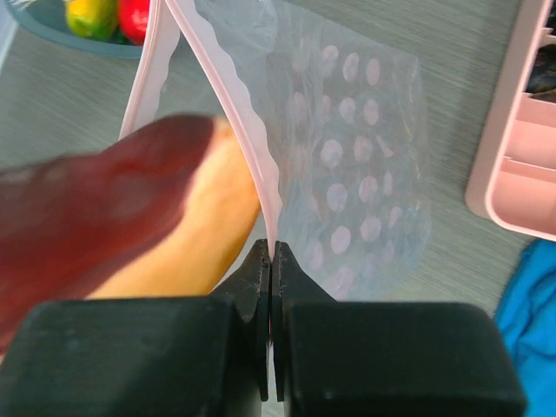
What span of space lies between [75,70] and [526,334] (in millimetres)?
649

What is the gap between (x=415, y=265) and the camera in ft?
1.319

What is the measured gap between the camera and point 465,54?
0.386 metres

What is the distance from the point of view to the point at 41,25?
0.387 metres

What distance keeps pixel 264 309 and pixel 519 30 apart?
0.426 meters

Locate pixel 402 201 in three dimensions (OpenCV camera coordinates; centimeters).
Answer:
(14.3, -0.8, 39.5)

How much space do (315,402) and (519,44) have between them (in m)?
0.428

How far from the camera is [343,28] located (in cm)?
40.6

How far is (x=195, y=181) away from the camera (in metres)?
0.140

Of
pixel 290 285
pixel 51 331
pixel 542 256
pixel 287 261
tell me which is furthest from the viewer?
pixel 542 256

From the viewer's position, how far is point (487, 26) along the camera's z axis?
0.381 meters

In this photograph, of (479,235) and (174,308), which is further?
(479,235)

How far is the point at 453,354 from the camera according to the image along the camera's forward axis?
3.2 centimetres

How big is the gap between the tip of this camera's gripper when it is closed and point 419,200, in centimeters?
30.0

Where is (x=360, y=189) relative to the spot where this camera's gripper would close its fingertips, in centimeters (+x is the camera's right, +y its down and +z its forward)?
(9.5, -3.9, 24.0)

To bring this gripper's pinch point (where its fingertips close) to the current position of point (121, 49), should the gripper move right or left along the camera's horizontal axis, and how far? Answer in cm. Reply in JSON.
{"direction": "left", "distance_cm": 17.2}

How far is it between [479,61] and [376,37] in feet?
0.393

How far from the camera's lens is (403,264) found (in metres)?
0.401

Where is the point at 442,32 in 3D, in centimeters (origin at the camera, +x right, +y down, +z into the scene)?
(18.9, -20.3, 38.9)

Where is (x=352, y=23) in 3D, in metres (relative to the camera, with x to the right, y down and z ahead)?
(0.087, -0.222, 0.405)

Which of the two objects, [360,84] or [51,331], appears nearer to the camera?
[51,331]

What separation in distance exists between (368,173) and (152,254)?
12.10 inches

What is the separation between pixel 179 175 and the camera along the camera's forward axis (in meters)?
0.143

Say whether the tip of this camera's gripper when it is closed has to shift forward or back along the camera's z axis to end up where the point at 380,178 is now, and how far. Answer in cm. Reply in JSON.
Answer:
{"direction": "forward", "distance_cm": 24.5}

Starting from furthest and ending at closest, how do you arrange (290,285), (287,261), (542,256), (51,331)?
(542,256)
(287,261)
(290,285)
(51,331)

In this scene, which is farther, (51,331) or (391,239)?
(391,239)

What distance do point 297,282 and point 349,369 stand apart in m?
0.064
